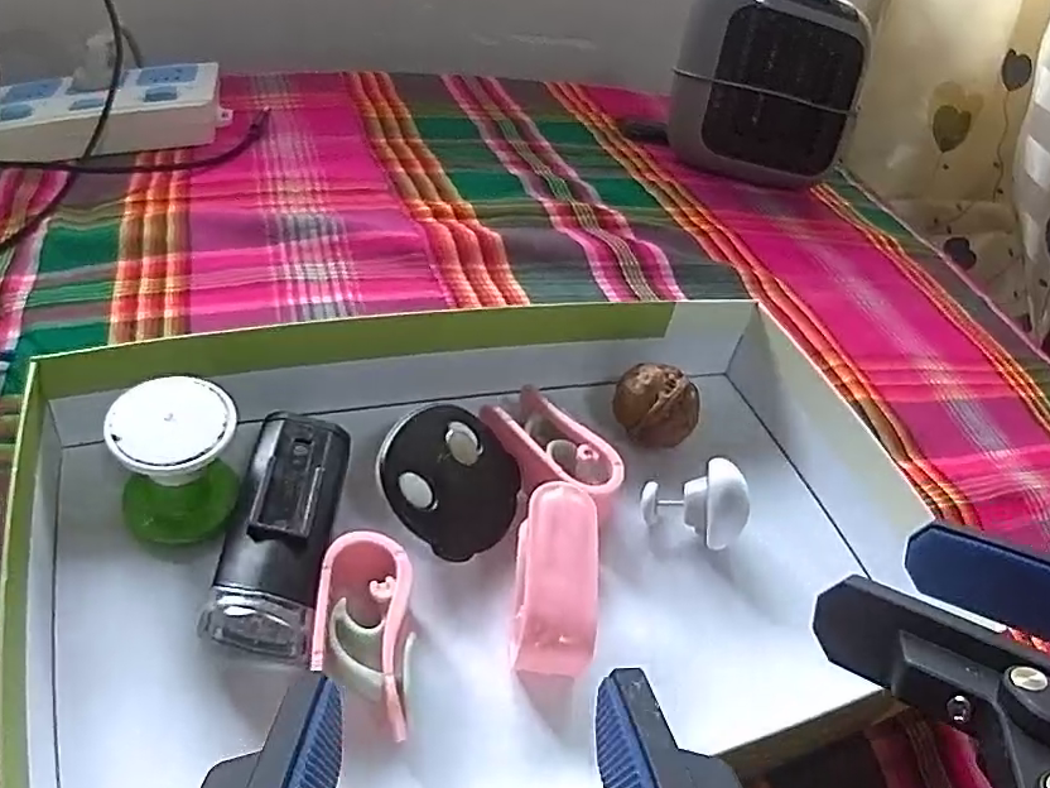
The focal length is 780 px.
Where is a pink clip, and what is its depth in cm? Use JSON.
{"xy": [365, 635], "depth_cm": 17.4}
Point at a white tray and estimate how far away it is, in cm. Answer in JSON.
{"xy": [120, 704], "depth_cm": 16.4}
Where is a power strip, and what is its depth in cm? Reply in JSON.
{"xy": [35, 121], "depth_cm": 32.4}
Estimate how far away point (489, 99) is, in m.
0.460
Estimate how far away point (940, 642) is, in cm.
12.0
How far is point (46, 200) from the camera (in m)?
0.314
